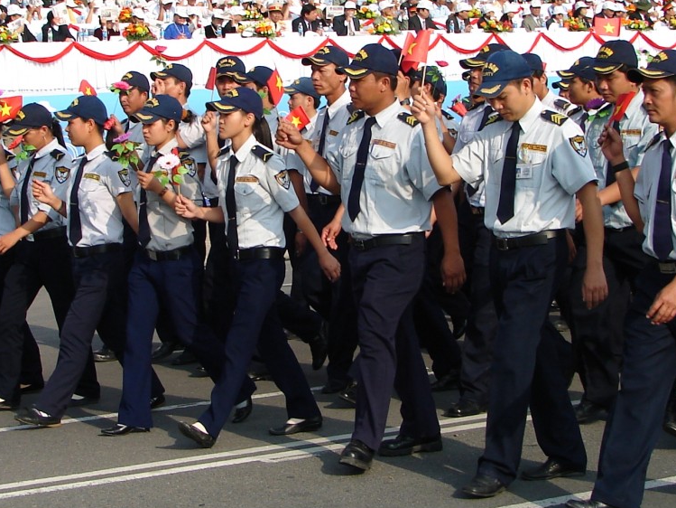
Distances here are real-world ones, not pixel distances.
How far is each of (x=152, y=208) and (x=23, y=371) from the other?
1.89m

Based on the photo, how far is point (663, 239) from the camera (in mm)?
6271

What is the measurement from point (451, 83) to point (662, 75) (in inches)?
786

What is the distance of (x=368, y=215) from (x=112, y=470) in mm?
1818

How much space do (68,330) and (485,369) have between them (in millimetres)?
2443

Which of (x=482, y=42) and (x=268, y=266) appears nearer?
(x=268, y=266)

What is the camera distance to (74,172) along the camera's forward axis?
8.63m

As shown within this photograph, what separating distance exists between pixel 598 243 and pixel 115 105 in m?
16.0

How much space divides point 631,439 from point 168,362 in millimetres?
5229

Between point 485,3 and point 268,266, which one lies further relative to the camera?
point 485,3

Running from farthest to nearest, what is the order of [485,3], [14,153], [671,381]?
1. [485,3]
2. [14,153]
3. [671,381]

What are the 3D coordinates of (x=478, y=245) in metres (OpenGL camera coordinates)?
(0.88, 0.06, -9.16)

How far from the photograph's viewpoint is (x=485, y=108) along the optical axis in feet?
30.4

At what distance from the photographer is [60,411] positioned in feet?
27.2

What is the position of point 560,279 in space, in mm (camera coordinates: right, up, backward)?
(1166, -132, -7704)

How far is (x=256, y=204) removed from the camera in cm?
792

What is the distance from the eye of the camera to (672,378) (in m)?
6.26

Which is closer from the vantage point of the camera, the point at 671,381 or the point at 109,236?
the point at 671,381

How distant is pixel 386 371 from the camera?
279 inches

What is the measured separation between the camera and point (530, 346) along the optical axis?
6611 millimetres

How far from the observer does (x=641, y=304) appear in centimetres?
631

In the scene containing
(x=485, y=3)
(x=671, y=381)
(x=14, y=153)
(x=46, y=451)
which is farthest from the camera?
(x=485, y=3)

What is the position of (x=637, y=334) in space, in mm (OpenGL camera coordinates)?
(1276, -341, -6277)
